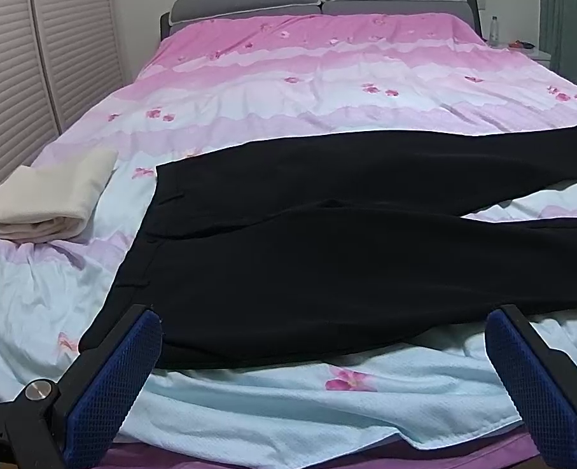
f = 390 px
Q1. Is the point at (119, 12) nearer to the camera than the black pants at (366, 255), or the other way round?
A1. The black pants at (366, 255).

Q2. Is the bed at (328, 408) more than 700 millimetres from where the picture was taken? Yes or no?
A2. No.

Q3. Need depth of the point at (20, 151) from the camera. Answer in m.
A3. 1.416 metres.

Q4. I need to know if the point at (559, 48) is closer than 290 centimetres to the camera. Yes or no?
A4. Yes.

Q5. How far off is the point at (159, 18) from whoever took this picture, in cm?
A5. 206.2 centimetres.

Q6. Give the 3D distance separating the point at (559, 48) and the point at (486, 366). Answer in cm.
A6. 250.4 centimetres.

